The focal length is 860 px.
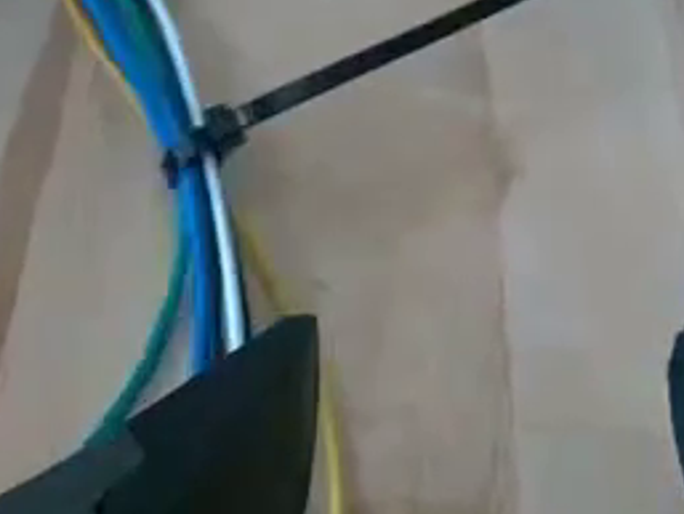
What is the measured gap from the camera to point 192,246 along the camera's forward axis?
165 millimetres

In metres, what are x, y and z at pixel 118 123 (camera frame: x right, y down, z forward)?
(-0.047, -0.028, 0.184)

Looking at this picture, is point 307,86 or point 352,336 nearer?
point 352,336

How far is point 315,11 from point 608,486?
0.12 metres

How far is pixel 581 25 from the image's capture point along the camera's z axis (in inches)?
7.81

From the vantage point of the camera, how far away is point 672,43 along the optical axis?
0.646 feet

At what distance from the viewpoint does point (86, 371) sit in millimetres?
161

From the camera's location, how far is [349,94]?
0.19 meters

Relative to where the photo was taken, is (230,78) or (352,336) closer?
(352,336)

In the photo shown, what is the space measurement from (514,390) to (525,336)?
0.036 ft

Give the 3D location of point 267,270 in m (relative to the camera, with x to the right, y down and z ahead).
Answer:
(-0.014, 0.002, 0.171)

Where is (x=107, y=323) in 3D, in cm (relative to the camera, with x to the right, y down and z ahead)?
(-4.3, 1.2, 16.5)

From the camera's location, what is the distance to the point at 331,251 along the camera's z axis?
0.17m

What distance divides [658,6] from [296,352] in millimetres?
153

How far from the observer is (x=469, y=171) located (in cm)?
18.1

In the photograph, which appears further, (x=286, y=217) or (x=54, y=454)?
(x=286, y=217)

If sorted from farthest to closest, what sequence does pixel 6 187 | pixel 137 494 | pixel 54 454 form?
pixel 6 187
pixel 54 454
pixel 137 494

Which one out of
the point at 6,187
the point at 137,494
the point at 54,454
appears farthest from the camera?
the point at 6,187

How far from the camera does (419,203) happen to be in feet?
0.58

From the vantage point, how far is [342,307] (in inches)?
6.65

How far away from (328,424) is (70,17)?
4.27 inches

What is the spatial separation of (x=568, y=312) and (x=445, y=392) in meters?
0.03
